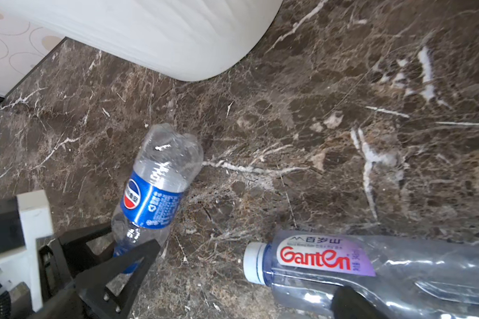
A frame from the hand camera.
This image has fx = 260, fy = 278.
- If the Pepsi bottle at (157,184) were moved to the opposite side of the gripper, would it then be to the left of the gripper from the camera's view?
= no
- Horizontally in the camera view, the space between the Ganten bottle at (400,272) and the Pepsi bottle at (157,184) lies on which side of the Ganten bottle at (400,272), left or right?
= left
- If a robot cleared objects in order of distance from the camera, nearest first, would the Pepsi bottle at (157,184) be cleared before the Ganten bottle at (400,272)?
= no
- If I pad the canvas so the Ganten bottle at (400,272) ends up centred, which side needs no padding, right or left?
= left
